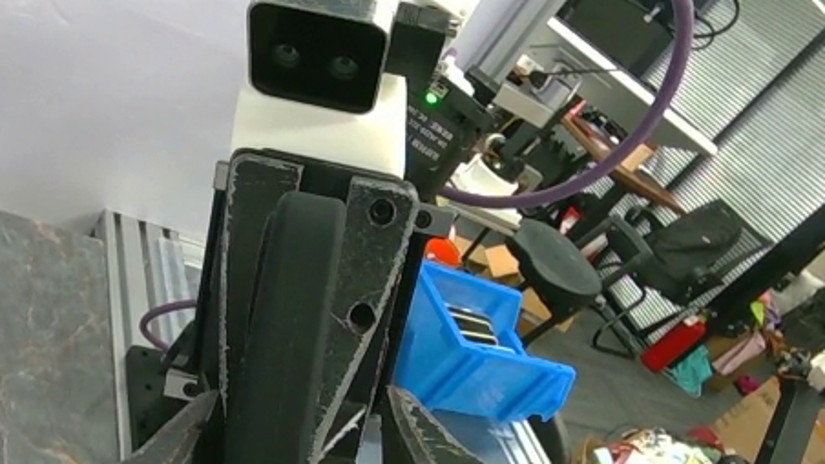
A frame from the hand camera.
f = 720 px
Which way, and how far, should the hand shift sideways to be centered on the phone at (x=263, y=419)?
Approximately 0.005 meters to the left.
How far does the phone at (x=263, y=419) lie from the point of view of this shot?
It's 0.107 meters away.
